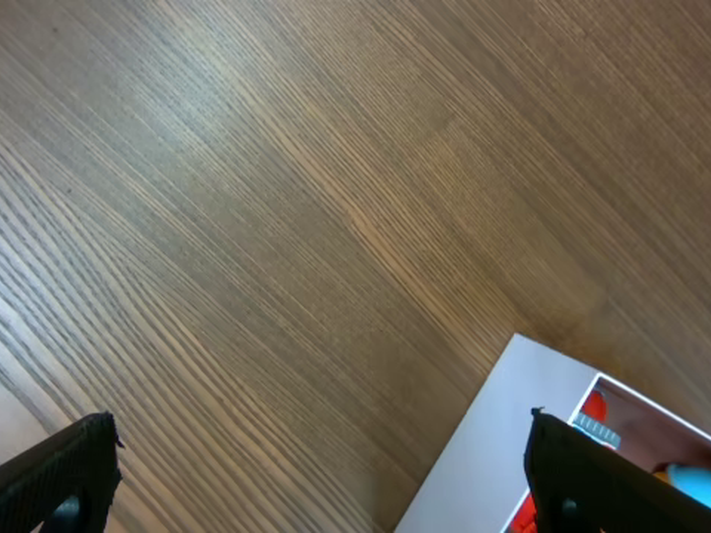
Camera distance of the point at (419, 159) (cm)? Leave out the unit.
32.0
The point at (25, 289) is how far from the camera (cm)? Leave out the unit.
29.2
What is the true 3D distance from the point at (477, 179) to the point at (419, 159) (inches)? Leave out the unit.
1.6
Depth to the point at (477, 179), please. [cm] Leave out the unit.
32.6
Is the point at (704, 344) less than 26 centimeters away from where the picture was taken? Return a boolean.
False
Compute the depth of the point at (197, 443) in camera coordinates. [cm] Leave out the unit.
31.3
